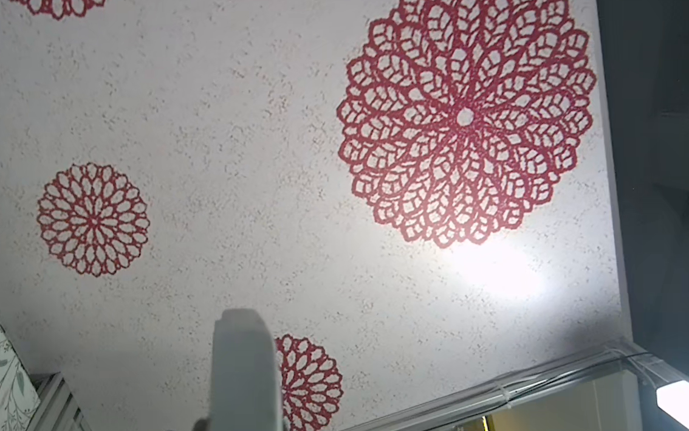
Query: the depth at point <556, 81> (inches)?
Result: 27.4
Query: the depth at point <310, 230> (inches)?
Result: 25.7
Query: the depth at point <175, 194> (inches)?
Result: 22.7
Query: the depth at point <674, 398> (inches)?
Result: 28.5
Query: the depth at point <174, 394> (inches)?
Result: 26.1
Query: the depth at point <559, 211> (inches)?
Result: 29.9
